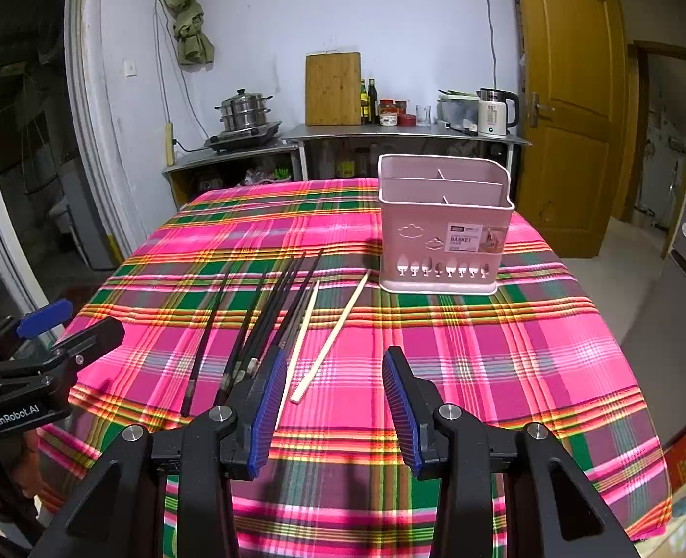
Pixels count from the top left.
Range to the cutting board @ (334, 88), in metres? around 1.450 m
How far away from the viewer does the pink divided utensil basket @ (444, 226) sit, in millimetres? around 298 mm
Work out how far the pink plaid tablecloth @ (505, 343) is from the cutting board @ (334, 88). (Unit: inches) around 64.8 in
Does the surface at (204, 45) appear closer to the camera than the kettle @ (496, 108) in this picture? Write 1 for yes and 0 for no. 0
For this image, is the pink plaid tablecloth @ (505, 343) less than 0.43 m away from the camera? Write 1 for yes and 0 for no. 1
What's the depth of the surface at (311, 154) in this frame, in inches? around 60.6 in
